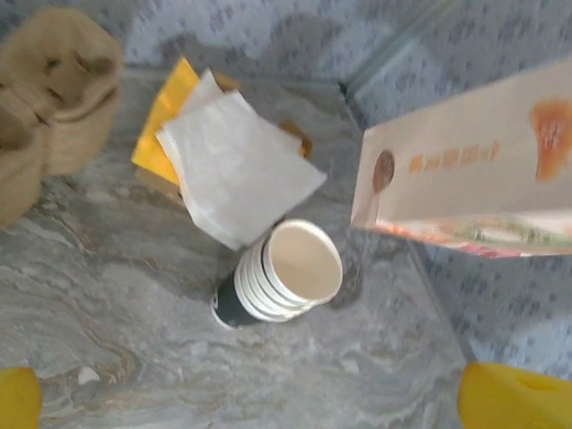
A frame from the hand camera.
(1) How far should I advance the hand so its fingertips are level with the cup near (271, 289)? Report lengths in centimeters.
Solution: ~29.0 cm.
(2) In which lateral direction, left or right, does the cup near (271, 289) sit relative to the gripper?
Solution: Right.
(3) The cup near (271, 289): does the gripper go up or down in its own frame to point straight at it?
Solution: Down.
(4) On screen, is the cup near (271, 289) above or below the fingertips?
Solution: Above.
